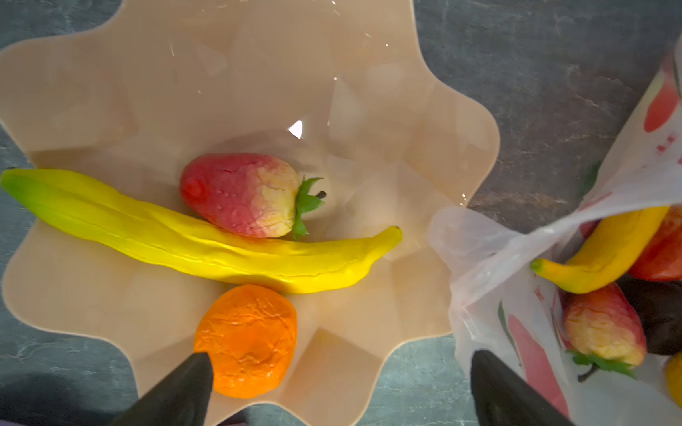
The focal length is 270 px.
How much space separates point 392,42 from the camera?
152 mm

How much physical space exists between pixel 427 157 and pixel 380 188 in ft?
0.128

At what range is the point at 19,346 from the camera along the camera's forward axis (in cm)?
18.6

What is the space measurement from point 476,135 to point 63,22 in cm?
26.2

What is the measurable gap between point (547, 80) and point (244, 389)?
30.1cm

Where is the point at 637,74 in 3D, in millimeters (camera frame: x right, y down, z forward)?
(249, -109, 236)

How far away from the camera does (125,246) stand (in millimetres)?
137

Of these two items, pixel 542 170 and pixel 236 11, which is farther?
pixel 542 170

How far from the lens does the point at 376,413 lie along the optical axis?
0.789ft

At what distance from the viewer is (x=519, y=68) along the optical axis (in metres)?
0.219

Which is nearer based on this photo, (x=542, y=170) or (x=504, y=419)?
(x=504, y=419)

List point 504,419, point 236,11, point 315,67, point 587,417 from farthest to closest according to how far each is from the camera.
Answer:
point 587,417, point 315,67, point 236,11, point 504,419

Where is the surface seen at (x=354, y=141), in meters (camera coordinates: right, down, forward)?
(0.009, -0.047, 0.191)

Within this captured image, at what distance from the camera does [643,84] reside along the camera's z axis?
0.239 m

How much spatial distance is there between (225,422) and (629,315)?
1.081ft

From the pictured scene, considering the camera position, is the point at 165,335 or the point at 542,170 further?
the point at 542,170

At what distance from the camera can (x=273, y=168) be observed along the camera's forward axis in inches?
6.22

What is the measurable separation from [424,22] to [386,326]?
0.206 meters

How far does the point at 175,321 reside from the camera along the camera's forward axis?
16.5cm

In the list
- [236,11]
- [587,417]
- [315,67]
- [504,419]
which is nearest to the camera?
[504,419]

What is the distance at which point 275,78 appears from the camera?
17.5 cm

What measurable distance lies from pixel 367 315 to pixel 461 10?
22.0 centimetres

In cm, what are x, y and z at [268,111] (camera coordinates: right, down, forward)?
(-5.0, -6.5, 18.4)
